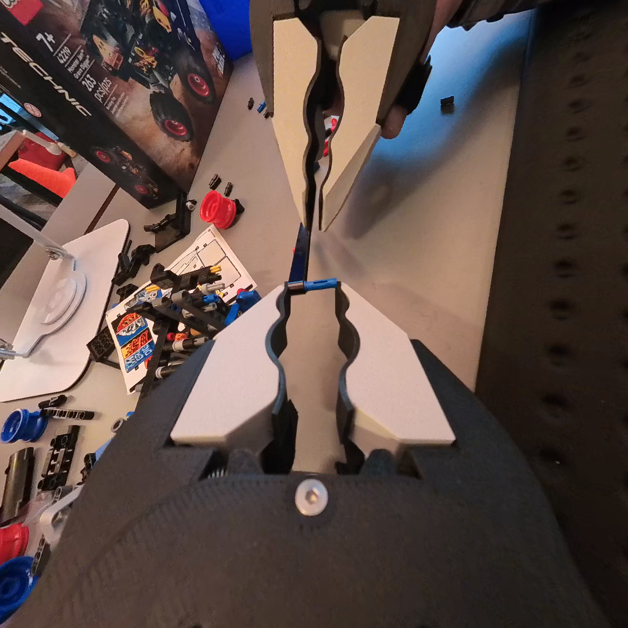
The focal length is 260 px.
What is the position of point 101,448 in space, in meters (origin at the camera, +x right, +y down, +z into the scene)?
(-0.169, 0.107, 0.209)

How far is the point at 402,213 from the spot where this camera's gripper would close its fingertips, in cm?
9.8

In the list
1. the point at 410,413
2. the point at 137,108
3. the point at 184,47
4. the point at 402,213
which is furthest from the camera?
the point at 184,47

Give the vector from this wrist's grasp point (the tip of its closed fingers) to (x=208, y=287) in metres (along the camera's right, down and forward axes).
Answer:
(-0.072, -0.002, 0.028)

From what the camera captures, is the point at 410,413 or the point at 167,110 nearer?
the point at 410,413

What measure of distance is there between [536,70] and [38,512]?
1.653ft

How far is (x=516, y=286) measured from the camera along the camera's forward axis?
0.134m

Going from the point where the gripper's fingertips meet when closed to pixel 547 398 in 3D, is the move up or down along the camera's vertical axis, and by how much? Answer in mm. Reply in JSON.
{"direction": "down", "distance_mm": 51}

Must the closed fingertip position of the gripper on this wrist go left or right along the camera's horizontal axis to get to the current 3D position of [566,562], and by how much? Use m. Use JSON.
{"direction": "right", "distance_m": 0.042}

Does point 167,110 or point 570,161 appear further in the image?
point 167,110

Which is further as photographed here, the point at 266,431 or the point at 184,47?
the point at 184,47

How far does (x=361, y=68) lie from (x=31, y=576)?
38.9 cm

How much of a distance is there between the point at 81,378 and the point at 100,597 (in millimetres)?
306

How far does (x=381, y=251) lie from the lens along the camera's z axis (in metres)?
0.190

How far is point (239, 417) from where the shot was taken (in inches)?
2.65

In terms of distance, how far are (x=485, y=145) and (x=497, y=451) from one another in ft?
0.710

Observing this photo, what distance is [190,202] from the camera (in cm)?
30.1

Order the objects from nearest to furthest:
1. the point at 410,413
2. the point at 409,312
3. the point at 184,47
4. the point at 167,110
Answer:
the point at 410,413 → the point at 409,312 → the point at 167,110 → the point at 184,47

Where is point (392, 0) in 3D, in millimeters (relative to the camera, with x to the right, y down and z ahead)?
(35, -141, 118)

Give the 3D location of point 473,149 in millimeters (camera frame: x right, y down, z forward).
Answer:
(116, -120, 192)

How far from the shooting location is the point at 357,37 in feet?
0.415

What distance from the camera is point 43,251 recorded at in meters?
0.427

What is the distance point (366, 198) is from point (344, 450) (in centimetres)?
18.5

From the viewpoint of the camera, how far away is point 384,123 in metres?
0.138

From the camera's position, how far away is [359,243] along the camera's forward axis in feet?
0.657

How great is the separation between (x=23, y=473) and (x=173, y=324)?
0.712 ft

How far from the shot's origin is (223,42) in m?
0.396
